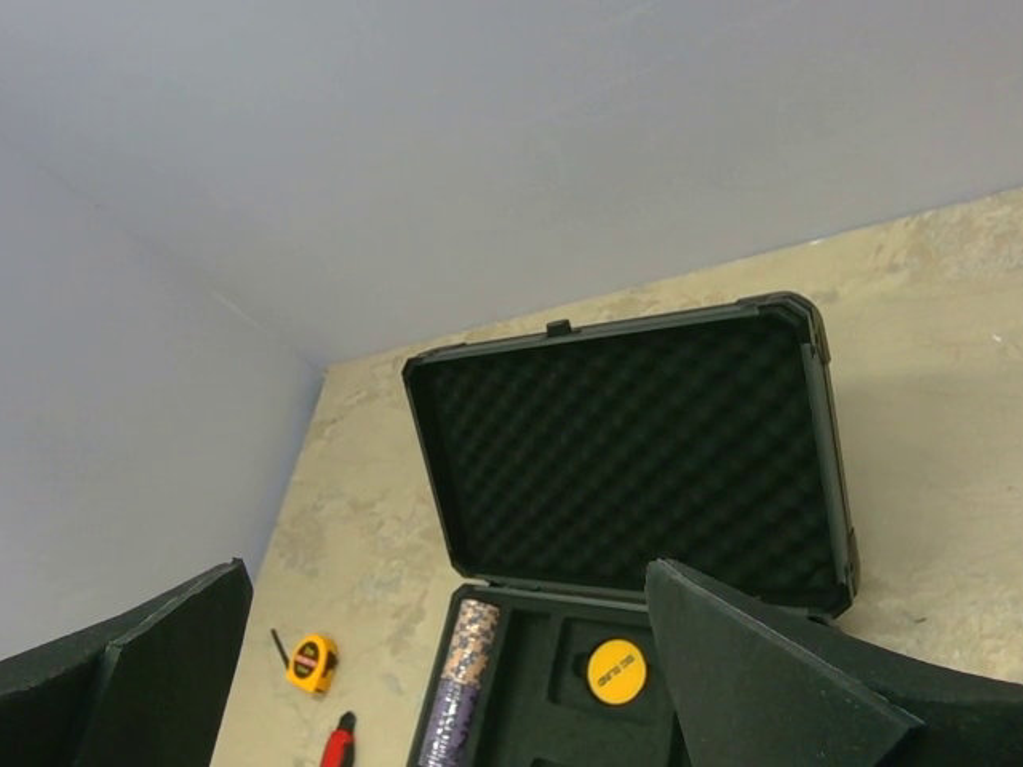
**In this image, is the yellow disc narrower than 30 mm?**
no

**Please report the distance between the lens and the lid seen at (627, 438). Tell me briefly.**
Roughly 519 mm.

**Any idea how far the yellow disc seen at (617, 670) is from the lid seen at (627, 438)? Tell me briefly.**
Roughly 180 mm in a straight line.

**Could you estimate how far the yellow disc is from the camera? Tell me briefly.**
The yellow disc sits about 533 mm away.

